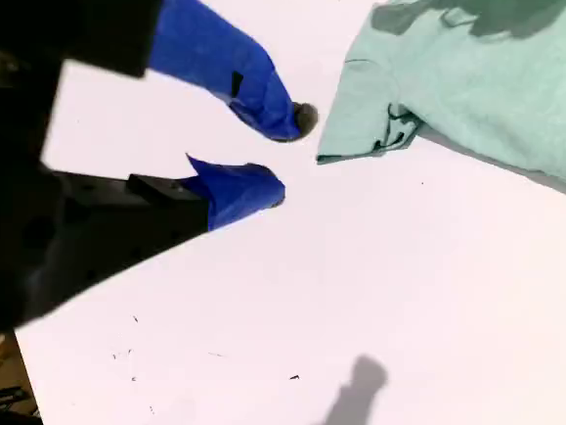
From where the picture was taken, the spot at (211, 390) is about 21.7 cm away.
The camera depth at the spot at (299, 319) is 20.4 cm.
The vector from the spot at (299, 319) to the spot at (281, 350) has a length of 1.7 cm.
The spot at (281, 350) is at a depth of 20.3 cm.
The depth of the spot at (375, 332) is 17.8 cm.
Relative to the camera, the spot at (419, 355) sits at a depth of 16.3 cm.
The distance between the lens and the spot at (503, 368) is 14.5 cm.
The 3D distance between the spot at (375, 332) and the spot at (211, 390) comes to 9.3 cm.
